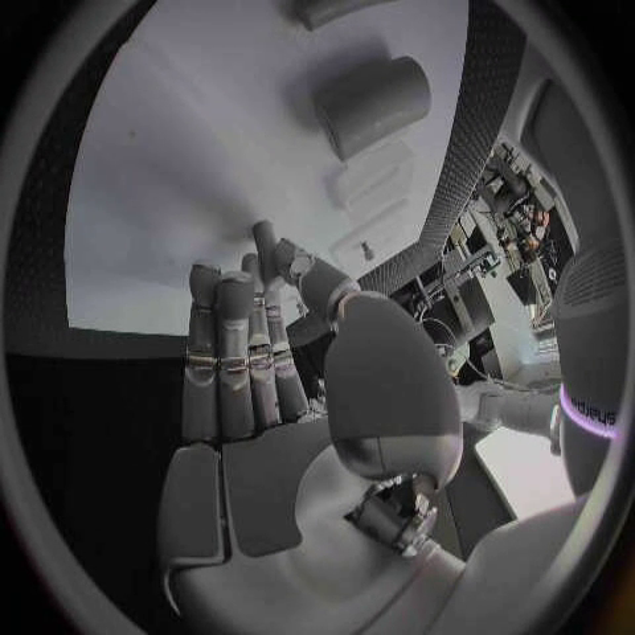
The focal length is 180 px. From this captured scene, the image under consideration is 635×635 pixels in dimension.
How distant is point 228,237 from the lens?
0.393 feet

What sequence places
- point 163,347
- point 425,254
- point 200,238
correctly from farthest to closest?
point 425,254
point 163,347
point 200,238

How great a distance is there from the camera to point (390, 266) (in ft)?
1.283

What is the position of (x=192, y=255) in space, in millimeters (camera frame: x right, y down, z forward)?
(-92, -37, 114)

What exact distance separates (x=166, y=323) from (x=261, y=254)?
0.164 m

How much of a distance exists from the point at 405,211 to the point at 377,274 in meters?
0.198

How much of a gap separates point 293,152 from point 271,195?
2.8 cm

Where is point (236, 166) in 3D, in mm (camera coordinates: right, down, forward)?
(-44, -69, 82)

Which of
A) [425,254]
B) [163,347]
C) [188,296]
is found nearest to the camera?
[188,296]

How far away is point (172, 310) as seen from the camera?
16.3 cm

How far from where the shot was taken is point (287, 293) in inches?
10.41

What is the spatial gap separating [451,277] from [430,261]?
73.8 cm

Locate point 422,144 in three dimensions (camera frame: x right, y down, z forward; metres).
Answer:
(0.103, -0.129, 0.118)

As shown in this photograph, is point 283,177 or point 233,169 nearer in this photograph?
point 233,169

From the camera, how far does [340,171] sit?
0.401 feet

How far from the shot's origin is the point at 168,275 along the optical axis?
0.118m

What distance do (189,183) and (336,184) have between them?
11.0cm

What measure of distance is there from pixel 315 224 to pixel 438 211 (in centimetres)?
25.0

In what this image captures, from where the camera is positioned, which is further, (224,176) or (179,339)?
(179,339)

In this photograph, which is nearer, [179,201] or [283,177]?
[179,201]

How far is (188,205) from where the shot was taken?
83mm

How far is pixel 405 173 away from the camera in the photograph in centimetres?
14.3

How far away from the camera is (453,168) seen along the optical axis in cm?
16.1
